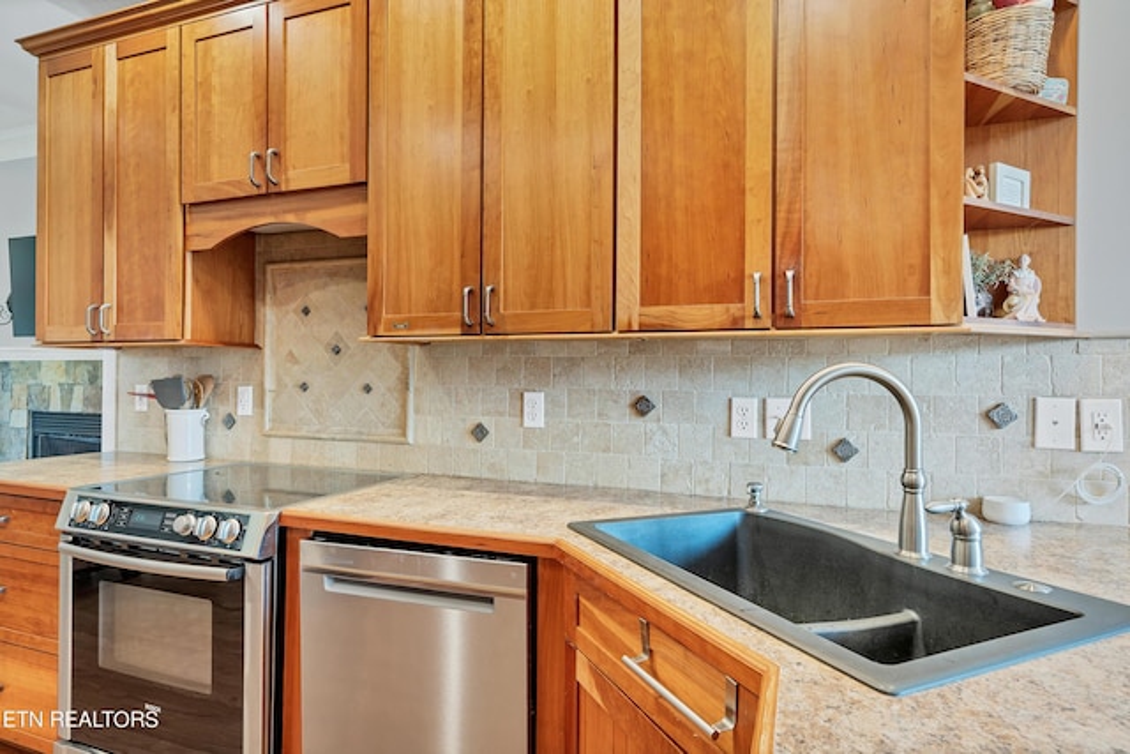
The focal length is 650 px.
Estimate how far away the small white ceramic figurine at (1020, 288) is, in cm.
153.1
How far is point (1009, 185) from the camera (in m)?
1.520
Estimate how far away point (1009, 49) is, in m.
1.453
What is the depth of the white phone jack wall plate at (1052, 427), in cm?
156.6
